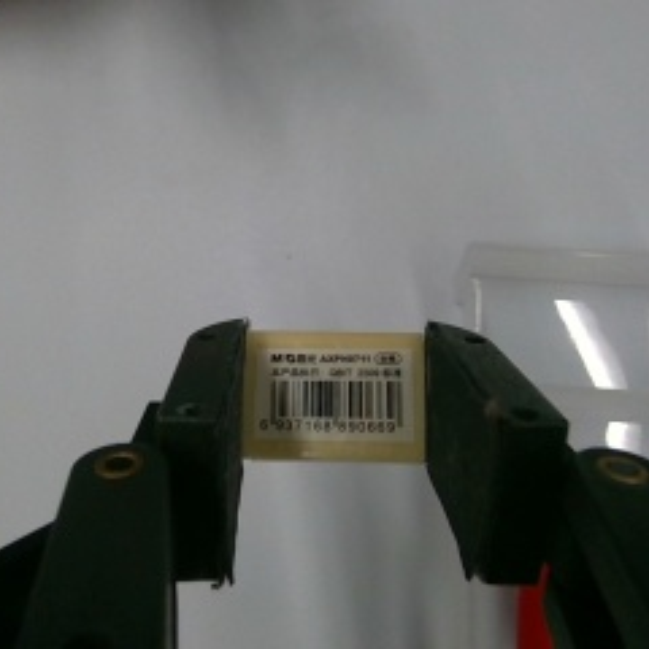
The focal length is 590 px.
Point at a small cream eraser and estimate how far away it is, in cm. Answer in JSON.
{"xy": [333, 385], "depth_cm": 8.4}
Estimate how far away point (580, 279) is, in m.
0.189
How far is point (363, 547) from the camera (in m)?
0.169
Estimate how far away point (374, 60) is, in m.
0.225
